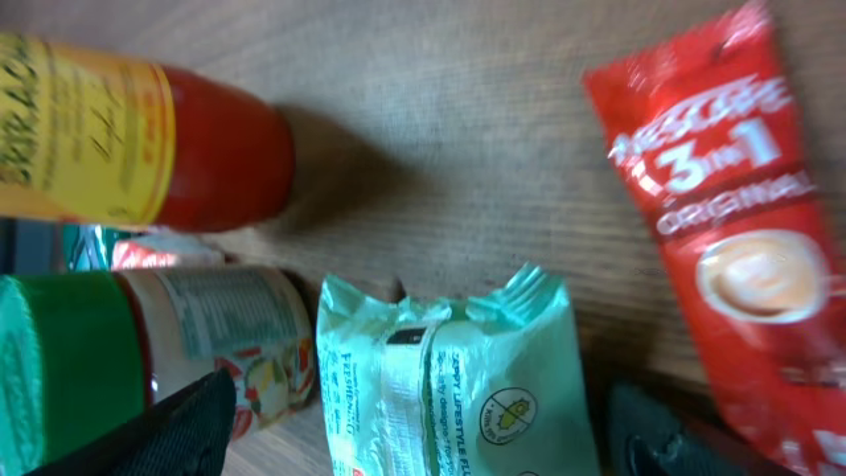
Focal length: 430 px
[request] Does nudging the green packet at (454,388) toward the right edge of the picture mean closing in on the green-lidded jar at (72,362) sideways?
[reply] no
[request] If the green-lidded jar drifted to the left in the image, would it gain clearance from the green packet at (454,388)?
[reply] yes
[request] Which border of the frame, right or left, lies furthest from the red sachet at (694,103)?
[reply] left
